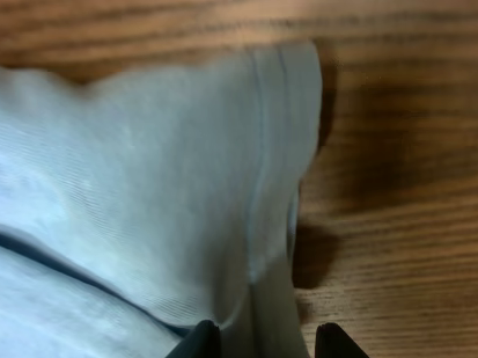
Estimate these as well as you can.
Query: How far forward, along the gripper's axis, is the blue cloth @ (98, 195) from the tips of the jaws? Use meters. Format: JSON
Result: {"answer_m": 0.023}
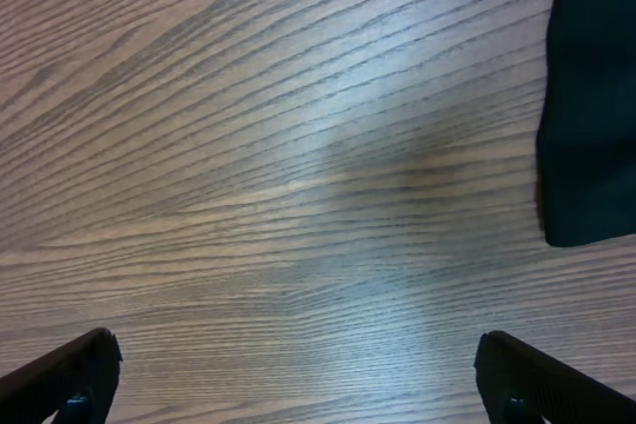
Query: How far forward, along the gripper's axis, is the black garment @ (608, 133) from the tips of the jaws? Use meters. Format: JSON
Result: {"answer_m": 0.119}
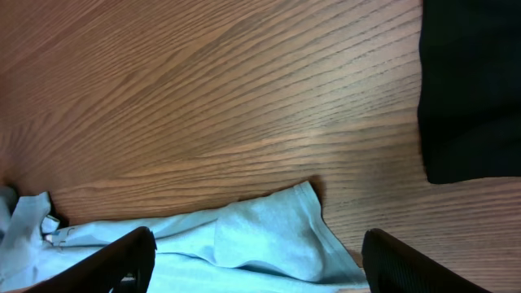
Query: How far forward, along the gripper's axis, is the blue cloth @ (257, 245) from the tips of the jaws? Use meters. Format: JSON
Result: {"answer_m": 0.121}
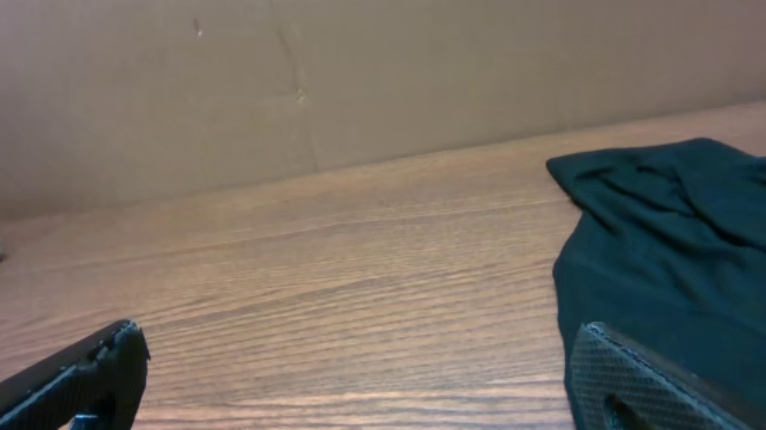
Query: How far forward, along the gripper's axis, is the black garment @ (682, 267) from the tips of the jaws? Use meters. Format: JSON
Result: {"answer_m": 0.206}
